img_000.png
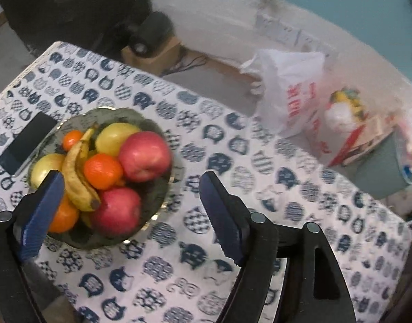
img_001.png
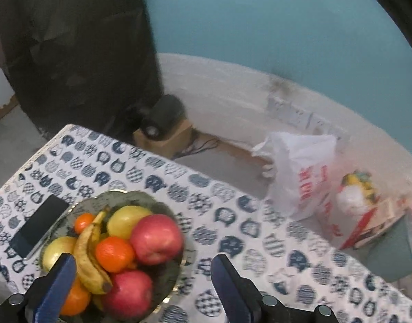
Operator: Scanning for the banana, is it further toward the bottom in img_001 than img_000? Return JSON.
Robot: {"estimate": "yes"}
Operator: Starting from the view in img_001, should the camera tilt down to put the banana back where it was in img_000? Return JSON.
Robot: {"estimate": "yes"}
